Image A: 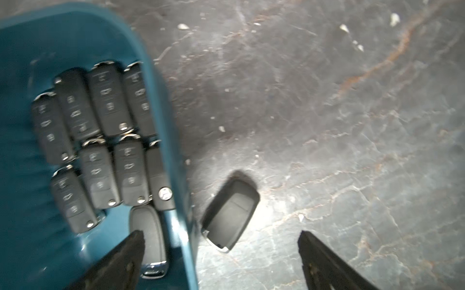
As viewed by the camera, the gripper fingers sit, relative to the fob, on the right.
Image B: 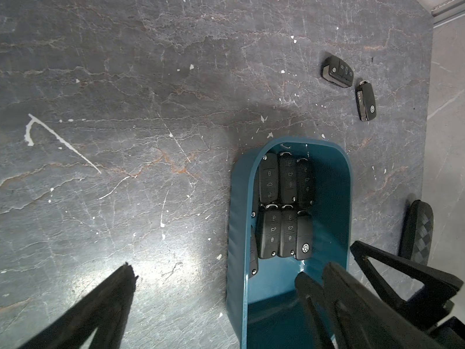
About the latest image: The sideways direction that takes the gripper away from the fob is left.
